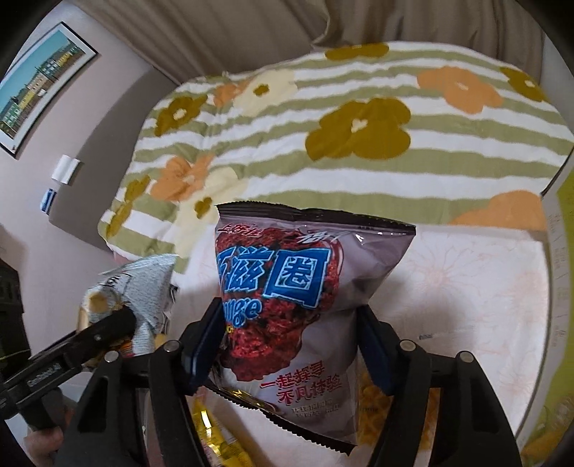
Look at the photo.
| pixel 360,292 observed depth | 8.8 cm |
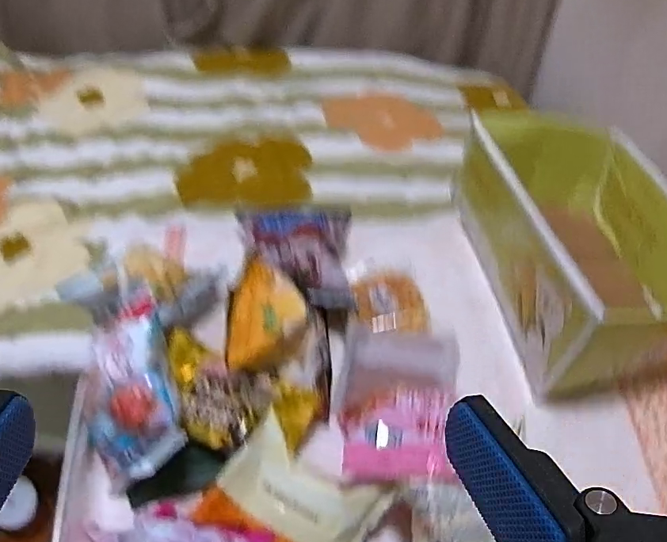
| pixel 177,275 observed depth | 39.5 cm |
